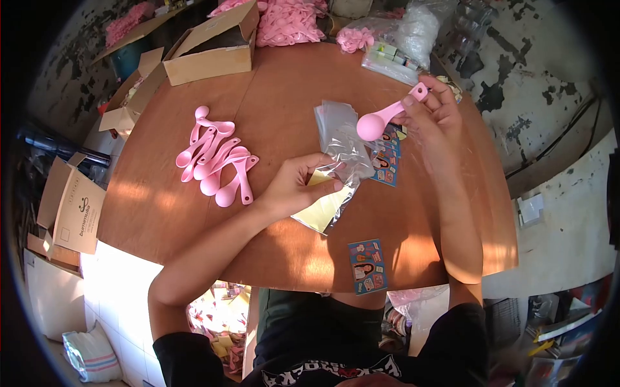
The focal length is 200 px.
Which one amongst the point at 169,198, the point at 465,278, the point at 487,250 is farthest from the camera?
the point at 487,250

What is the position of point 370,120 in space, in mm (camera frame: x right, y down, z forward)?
(65, -98, 230)

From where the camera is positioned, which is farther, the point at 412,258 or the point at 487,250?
the point at 487,250

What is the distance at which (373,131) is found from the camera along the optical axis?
0.776 ft

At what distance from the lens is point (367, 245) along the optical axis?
1.098 feet

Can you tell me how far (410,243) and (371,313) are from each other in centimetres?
21.9

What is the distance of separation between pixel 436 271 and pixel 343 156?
299mm

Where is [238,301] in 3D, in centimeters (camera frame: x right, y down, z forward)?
(-36.3, 46.7, 77.0)

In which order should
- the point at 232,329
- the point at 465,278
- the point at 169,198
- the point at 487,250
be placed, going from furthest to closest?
the point at 232,329 → the point at 487,250 → the point at 169,198 → the point at 465,278

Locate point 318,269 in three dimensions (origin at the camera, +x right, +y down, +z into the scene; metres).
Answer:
(0.000, 0.113, 0.308)

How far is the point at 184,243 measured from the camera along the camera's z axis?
25.1cm

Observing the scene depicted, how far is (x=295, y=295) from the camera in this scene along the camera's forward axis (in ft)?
1.55

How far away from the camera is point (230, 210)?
0.31 metres

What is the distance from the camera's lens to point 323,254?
1.043ft

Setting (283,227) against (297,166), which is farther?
(283,227)

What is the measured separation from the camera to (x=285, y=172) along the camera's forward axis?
0.872ft

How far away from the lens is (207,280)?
244mm

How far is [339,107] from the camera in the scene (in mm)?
424

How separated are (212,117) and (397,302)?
759mm

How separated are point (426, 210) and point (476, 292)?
20.6cm

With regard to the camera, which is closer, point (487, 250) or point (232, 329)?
point (487, 250)

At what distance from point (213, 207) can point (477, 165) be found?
0.73 m

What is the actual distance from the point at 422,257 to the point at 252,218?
1.033 feet
